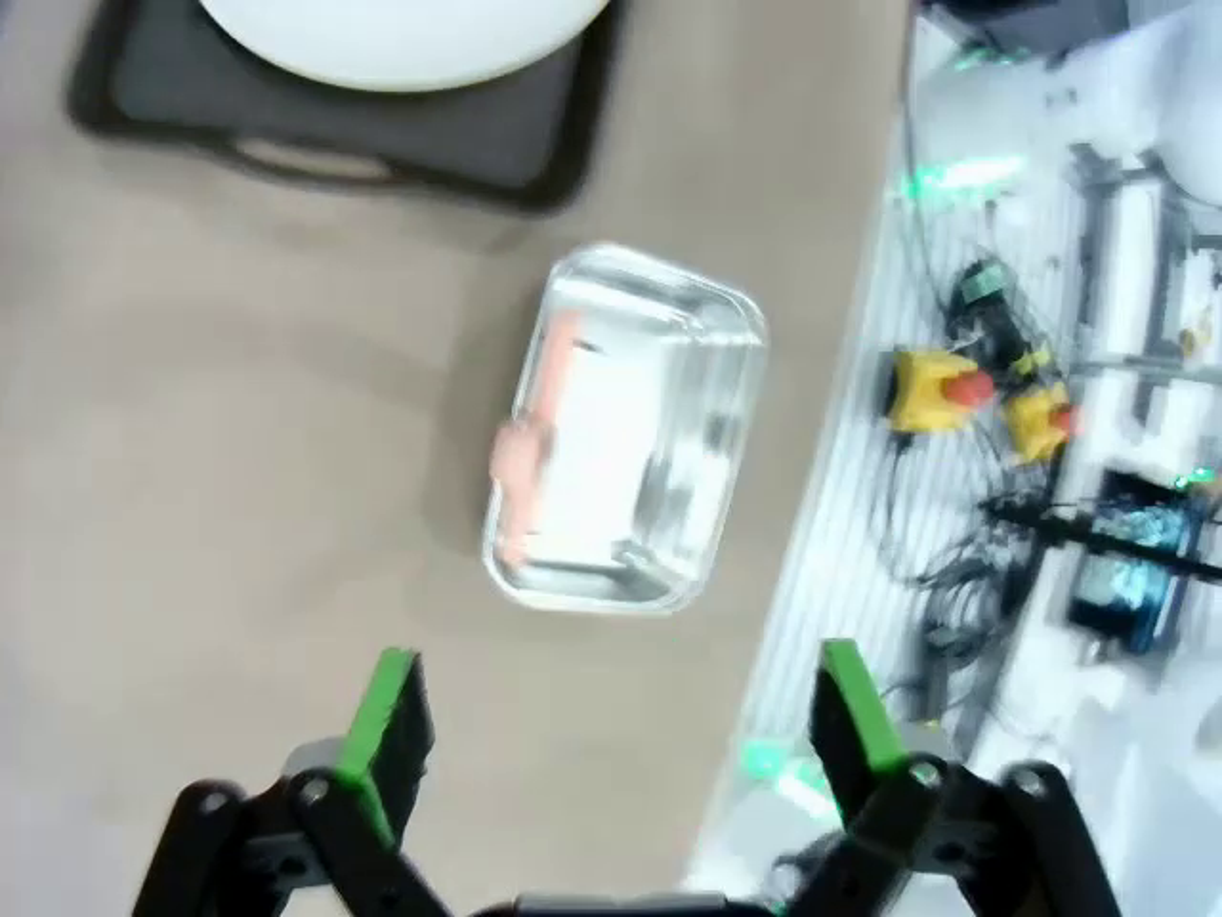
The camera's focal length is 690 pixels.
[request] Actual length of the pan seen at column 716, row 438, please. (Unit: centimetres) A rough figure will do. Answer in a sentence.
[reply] The length of the pan seen at column 716, row 438 is about 19 centimetres.
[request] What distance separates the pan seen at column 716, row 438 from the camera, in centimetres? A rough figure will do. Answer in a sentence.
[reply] The z-distance from the camera to the pan seen at column 716, row 438 is 39 centimetres.
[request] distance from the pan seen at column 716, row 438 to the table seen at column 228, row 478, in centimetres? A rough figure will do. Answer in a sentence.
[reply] The pan seen at column 716, row 438 and the table seen at column 228, row 478 are 27 centimetres apart.
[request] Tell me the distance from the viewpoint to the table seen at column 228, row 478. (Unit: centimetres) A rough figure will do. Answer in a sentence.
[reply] From the lens, the table seen at column 228, row 478 is about 33 centimetres away.
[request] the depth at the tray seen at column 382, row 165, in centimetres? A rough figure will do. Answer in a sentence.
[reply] In camera coordinates, the tray seen at column 382, row 165 has a depth of 33 centimetres.
